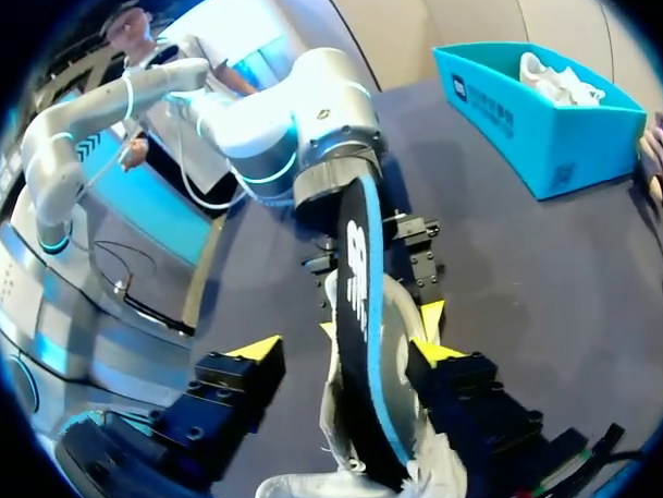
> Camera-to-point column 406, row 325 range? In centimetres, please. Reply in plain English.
In this image, the depth of point column 406, row 325 is roughly 15 cm.
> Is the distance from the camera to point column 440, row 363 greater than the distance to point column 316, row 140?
no
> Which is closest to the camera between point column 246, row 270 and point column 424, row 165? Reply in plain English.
In the comparison between point column 246, row 270 and point column 424, row 165, the closer to the camera is point column 424, row 165.
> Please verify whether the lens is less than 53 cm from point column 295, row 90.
yes
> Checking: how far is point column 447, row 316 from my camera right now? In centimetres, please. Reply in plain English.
The scene depth at point column 447, row 316 is 21 cm.
